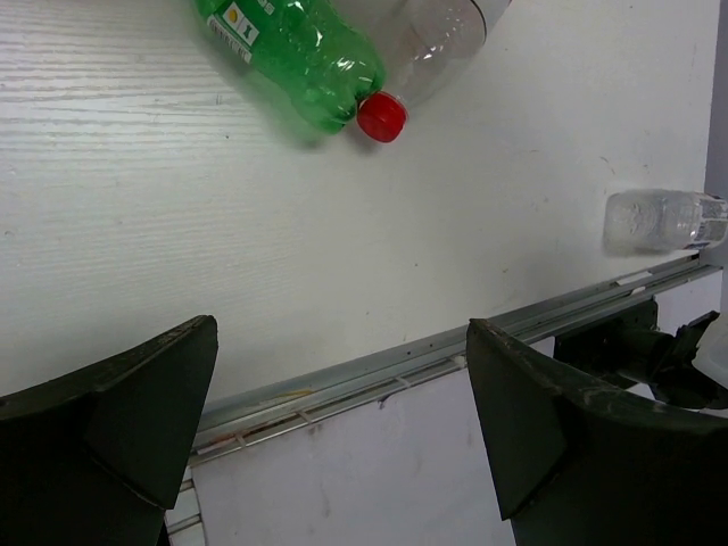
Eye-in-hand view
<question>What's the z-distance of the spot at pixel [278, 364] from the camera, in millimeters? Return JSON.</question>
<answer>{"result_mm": 335}</answer>
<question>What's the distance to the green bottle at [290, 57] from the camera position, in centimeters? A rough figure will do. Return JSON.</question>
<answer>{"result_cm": 25}</answer>
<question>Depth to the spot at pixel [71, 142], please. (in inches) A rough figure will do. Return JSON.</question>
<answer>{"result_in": 10}</answer>
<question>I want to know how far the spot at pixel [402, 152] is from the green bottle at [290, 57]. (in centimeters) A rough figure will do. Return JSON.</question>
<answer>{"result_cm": 13}</answer>
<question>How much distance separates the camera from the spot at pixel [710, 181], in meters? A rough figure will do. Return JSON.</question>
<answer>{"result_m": 0.64}</answer>
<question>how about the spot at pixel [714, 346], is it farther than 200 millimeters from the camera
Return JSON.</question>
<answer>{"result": true}</answer>
